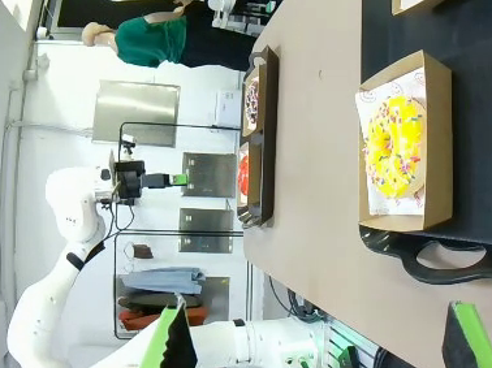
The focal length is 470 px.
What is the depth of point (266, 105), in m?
0.96
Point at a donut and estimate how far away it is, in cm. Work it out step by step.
Location: (393, 148)
Endpoints: (395, 96), (395, 198)
Span in pixels = 198 - 96 = 102 px
Actual span ≈ 8.8 cm
Distance from the camera = focal length * actual span / span in pixels = 470 * 8.8 / 102 = 40.5 cm
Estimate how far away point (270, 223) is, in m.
0.96
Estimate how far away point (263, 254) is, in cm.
99.8
